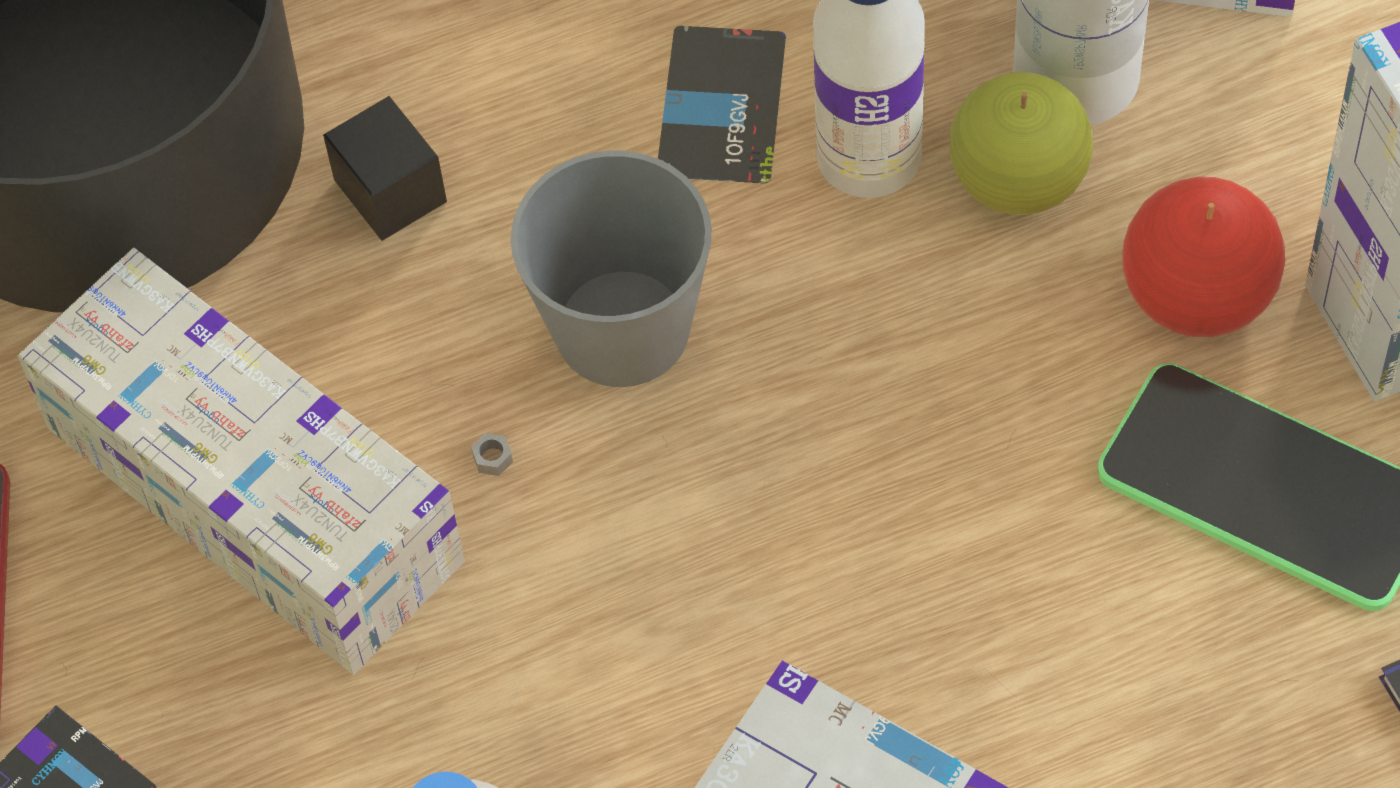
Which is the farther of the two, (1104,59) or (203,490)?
(1104,59)

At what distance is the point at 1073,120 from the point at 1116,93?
55 mm

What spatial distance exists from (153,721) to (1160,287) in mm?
480

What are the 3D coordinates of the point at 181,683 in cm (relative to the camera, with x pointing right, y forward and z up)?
(-22.6, 156.2, -12.6)

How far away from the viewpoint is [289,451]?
153.8 cm

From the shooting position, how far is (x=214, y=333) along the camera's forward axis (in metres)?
1.568

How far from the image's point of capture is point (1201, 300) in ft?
5.177

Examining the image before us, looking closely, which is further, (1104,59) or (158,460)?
(1104,59)

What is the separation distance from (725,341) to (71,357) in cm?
29.4

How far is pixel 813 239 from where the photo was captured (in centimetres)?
166.0

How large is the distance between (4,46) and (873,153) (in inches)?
16.85

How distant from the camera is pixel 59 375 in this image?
1.561 metres

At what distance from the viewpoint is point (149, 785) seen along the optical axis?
4.789 ft

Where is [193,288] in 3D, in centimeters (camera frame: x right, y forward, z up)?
(-23.5, 166.1, 4.9)

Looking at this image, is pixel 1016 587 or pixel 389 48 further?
pixel 389 48

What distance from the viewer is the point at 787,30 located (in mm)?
1718

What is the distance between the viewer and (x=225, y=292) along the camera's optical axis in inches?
65.32
